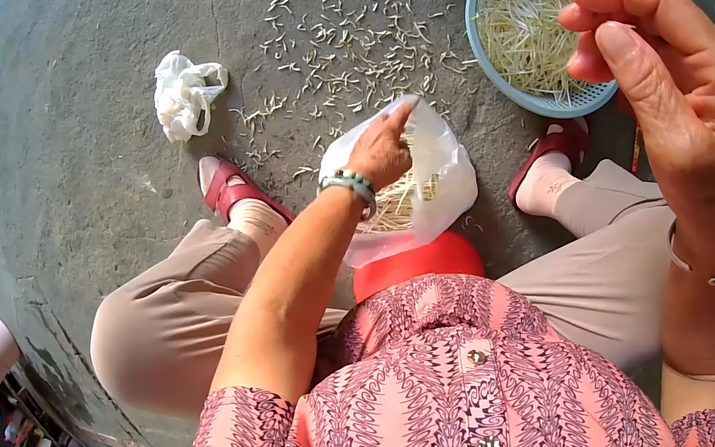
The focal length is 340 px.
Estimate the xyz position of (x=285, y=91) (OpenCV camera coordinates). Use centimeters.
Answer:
(-13.4, -24.2, 58.2)

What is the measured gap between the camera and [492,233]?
62.9 centimetres

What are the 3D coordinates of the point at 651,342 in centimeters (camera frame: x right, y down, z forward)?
(29.1, 11.4, 22.6)

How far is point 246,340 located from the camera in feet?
0.763

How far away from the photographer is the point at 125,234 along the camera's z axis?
2.441 feet

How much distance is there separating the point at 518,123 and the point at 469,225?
0.217 m

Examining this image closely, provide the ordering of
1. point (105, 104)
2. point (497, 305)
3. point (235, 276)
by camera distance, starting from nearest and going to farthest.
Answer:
point (497, 305), point (235, 276), point (105, 104)

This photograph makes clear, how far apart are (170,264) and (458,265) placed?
45.6cm

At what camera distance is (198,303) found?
11.99 inches

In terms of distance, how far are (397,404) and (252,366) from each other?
4.12 inches

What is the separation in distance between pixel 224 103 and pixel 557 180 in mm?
616

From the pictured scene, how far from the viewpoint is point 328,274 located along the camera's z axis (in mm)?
324

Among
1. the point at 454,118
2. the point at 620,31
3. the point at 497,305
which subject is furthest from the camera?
the point at 454,118

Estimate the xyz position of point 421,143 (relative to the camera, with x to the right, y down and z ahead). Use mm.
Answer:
(94, -121, 495)

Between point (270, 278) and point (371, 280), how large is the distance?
13.75 inches

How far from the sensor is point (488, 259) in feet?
2.130

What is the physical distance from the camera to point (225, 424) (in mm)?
175

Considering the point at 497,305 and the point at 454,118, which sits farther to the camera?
the point at 454,118

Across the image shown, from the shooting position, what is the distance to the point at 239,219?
0.543 metres

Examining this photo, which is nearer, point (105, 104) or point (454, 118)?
point (454, 118)

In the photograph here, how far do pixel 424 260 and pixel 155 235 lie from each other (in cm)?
64.5

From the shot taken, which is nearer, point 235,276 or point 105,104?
point 235,276

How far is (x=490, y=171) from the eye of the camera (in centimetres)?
59.3
